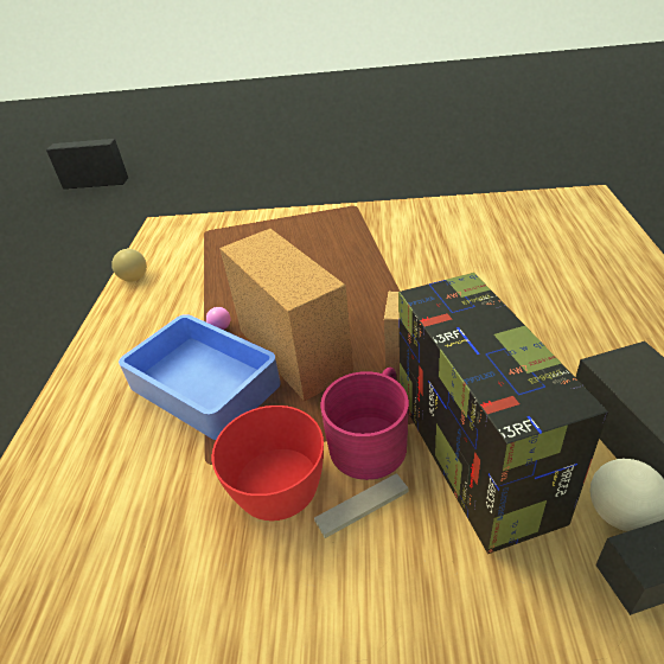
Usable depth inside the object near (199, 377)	4.0 centimeters
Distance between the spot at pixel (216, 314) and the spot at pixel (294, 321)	22.4 centimeters
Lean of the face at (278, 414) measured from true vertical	6 degrees
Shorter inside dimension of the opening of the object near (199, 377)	10.9 centimeters
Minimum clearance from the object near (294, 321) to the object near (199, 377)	0.5 centimeters
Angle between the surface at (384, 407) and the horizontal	88 degrees
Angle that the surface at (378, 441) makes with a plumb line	0 degrees
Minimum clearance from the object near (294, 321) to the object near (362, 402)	6.1 centimeters
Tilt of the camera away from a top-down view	51 degrees
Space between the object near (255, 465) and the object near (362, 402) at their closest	0.7 centimeters
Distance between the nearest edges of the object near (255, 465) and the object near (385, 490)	1.7 centimeters
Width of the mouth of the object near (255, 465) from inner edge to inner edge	11.2 centimeters
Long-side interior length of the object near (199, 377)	17.0 centimeters
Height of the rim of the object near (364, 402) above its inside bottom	7.1 centimeters
